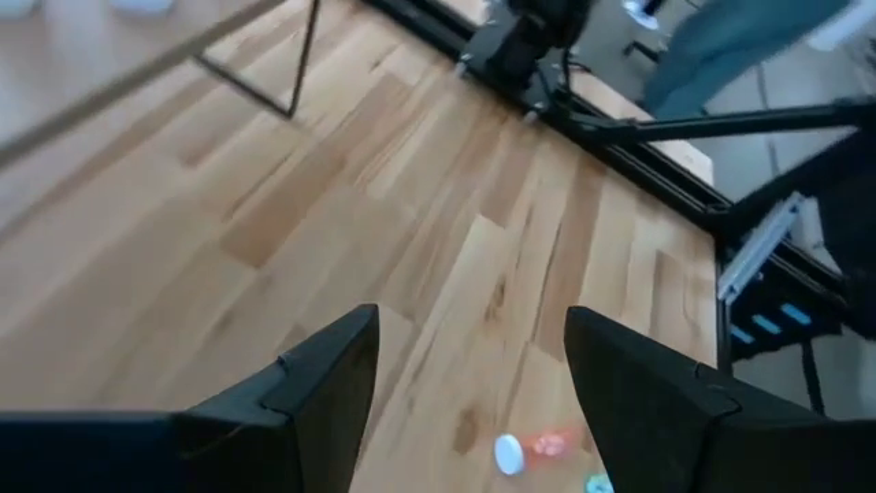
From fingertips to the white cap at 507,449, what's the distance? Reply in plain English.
The white cap at 507,449 is located 10.1 in from the end effector's fingertips.
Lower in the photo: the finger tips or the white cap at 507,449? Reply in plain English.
In the photo, the white cap at 507,449 appears lower than the finger tips.
